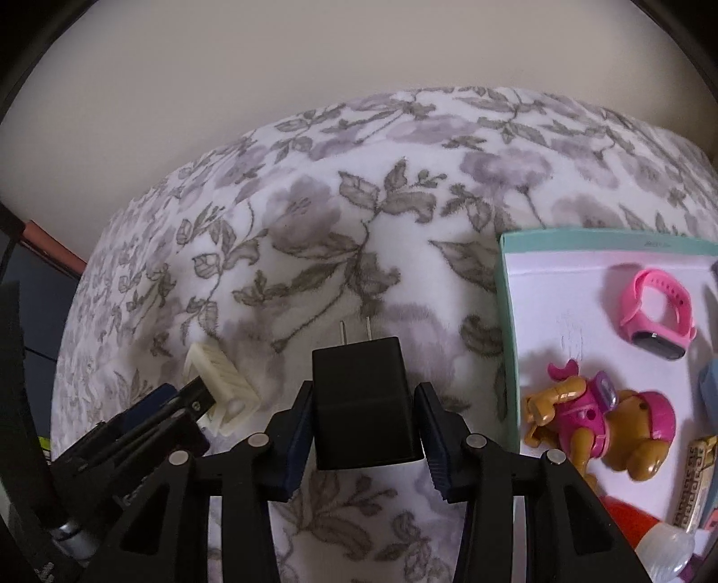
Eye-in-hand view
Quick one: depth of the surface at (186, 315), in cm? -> 19.1cm.
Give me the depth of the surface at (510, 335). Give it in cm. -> 9.7cm.
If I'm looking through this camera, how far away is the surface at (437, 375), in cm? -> 12.8cm.
